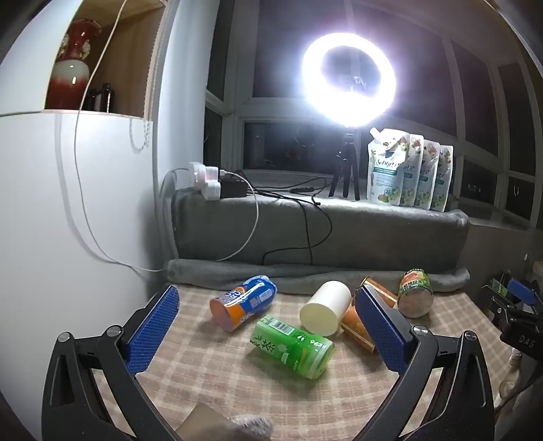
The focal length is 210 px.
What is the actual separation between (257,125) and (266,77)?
30.1 cm

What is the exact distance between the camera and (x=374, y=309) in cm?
8.2

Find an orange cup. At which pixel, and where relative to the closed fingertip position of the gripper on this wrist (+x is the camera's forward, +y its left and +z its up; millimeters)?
[356,327], offset (160, -145, -133)

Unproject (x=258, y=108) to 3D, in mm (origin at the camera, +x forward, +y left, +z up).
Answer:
(1038, 53, 656)

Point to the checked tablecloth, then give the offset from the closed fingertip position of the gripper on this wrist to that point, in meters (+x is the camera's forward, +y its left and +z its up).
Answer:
(210, 370), offset (0.115, 0.084, -0.178)

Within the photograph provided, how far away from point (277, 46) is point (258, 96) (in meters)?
0.370

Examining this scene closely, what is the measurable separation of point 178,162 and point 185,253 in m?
0.267

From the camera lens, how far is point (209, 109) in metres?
0.842

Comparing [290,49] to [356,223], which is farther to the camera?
[290,49]

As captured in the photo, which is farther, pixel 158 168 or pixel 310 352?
pixel 158 168

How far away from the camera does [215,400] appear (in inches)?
7.70

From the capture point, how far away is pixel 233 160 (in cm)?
112.8

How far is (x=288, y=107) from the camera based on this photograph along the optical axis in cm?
102.4

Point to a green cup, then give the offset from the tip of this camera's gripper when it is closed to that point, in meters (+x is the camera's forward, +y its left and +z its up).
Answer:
(293, 346), offset (0.116, -0.034, -0.128)

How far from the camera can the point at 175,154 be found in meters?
0.526

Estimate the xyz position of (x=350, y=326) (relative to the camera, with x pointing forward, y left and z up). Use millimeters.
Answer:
(303, -139, -170)

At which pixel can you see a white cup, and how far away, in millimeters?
(325,309), 308 millimeters

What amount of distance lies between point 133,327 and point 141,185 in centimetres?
43.6

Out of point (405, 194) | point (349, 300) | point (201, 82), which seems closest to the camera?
point (349, 300)

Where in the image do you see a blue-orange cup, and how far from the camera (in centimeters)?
(243,302), 33.4 centimeters

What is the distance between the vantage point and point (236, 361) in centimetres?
26.7

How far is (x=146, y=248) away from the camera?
445 mm

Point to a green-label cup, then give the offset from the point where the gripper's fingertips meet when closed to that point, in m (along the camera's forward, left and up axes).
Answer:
(416, 293), offset (0.195, -0.297, -0.102)
